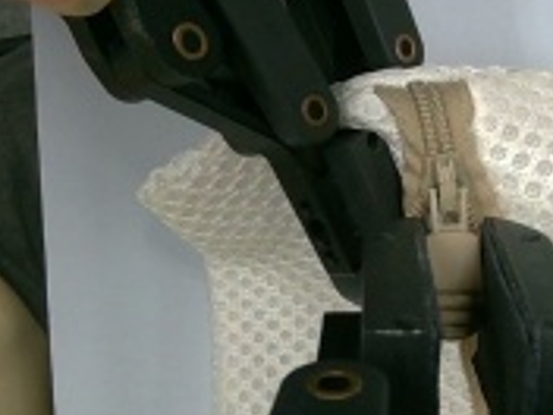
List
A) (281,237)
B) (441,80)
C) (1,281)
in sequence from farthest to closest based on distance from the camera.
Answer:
(1,281) → (281,237) → (441,80)

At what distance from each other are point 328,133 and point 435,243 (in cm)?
3.0

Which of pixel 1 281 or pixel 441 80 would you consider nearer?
pixel 441 80

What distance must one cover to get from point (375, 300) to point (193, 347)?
0.107 meters

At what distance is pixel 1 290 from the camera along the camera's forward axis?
0.834 feet

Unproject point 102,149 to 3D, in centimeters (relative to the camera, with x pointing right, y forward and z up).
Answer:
(-4.5, 19.2, 1.5)

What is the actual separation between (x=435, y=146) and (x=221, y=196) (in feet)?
0.200

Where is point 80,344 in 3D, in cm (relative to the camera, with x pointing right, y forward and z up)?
(-4.9, 18.6, -3.5)

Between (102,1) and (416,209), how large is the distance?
0.054m

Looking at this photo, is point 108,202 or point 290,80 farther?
point 108,202

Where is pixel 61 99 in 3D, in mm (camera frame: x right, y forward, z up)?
(-57, 199, 29)

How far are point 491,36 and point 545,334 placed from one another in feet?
0.405

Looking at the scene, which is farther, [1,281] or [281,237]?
[1,281]

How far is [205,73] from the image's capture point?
0.347ft

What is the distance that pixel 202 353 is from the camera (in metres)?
0.176

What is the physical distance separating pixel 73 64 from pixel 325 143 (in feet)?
0.359

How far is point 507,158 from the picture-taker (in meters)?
0.094

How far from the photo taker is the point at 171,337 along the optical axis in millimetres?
179

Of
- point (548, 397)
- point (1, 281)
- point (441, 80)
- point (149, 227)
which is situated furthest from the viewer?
point (1, 281)

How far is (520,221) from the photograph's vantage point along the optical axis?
95mm

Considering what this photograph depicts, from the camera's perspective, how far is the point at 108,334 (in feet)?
0.604

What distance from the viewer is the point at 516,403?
7.2 centimetres

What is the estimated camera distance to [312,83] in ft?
0.365
